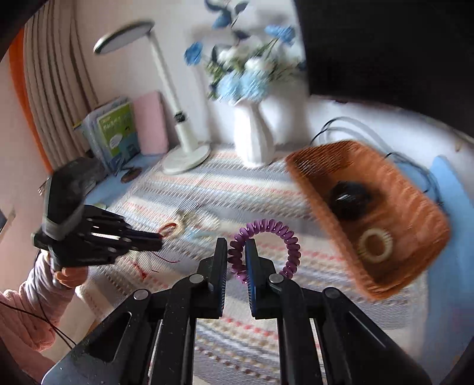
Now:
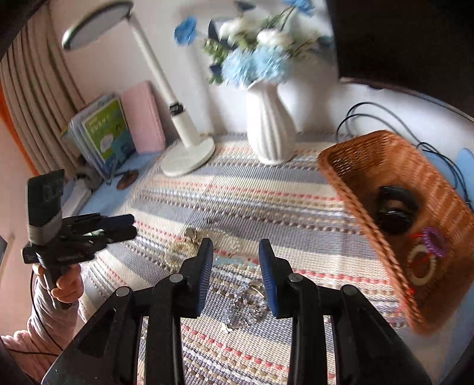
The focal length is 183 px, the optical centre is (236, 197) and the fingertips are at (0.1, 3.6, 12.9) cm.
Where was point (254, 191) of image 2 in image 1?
[236, 185]
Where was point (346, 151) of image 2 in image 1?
[311, 155]
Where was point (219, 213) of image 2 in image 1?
[206, 200]
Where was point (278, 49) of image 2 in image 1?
[260, 73]
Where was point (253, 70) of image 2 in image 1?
[240, 89]
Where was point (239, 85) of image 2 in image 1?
[228, 101]
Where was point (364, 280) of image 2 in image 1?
[320, 255]
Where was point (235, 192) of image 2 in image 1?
[221, 186]
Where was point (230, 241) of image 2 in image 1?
[211, 221]
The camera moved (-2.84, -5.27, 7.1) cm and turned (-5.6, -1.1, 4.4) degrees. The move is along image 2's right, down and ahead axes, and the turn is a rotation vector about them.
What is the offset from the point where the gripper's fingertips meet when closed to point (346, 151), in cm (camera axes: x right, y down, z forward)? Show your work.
Match in image 1: (311, 155)
Lens distortion: too large to triangulate
Depth by eye ~ 24.6 cm
Right of the camera ~ 17.5 cm
Down from the camera ~ -7.3 cm
From the fingertips = (right, down, depth) - fingertips = (17.5, -7.3, 24.6) - (0.1, 3.6, 12.9) = (17.4, -10.9, 11.7) cm
Is that point where the fingertips would close? no
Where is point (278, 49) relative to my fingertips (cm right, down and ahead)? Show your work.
Match in image 1: (260, 73)
Lens distortion: too large to triangulate
Depth by eye ~ 19.0 cm
Right of the camera ~ 6.0 cm
Down from the camera ~ -21.1 cm
From the fingertips = (right, down, depth) - fingertips = (6.0, -21.1, 19.0) - (0.1, 3.6, 12.9) = (5.9, -24.7, 6.1) cm
Is that point where the fingertips would close? no
